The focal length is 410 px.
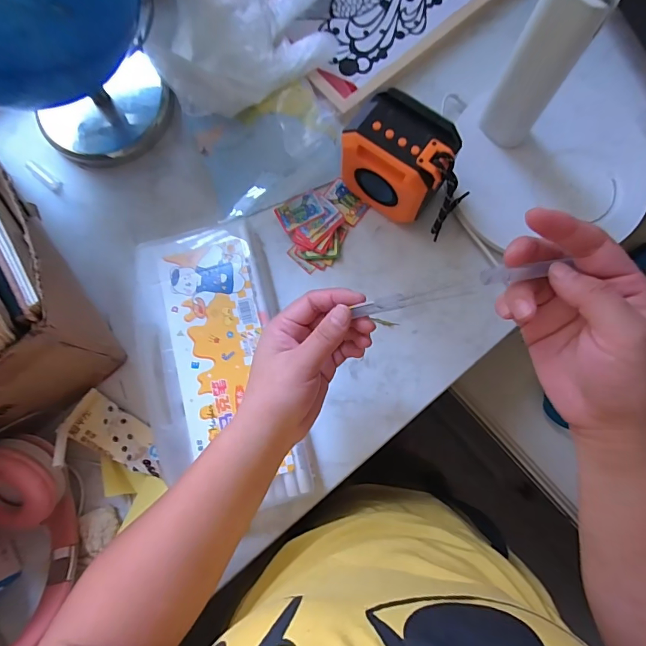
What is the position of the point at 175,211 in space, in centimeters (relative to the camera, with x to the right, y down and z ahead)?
(-16.9, -12.8, 46.7)

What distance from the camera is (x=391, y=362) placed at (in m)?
0.43

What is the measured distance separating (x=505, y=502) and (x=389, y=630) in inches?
39.84

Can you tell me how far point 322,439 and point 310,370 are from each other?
0.16 meters

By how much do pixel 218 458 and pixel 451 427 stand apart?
1.01 meters

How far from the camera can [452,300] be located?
427mm

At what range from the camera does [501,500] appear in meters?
1.09

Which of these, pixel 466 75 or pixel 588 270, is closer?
pixel 588 270

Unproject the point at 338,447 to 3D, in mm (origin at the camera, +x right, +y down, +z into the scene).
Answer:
(16, 127, 415)

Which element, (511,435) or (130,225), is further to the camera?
(511,435)

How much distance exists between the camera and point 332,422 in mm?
421

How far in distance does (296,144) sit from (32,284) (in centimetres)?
31.1

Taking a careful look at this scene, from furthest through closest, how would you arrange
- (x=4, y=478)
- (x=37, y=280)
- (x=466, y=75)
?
(x=466, y=75), (x=4, y=478), (x=37, y=280)

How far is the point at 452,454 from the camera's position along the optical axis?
1161 mm

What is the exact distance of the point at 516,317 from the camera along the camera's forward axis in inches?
9.42

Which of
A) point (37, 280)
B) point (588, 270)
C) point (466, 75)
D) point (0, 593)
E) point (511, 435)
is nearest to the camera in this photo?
point (588, 270)

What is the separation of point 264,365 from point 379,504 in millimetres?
246

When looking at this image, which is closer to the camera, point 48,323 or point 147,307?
point 48,323

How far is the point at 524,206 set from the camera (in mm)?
450

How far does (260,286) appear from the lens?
42.3 centimetres

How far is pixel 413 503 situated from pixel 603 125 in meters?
0.47

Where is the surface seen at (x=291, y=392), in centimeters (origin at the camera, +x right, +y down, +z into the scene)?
(-2.1, 4.7, 27.7)

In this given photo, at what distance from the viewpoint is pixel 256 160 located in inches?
18.75
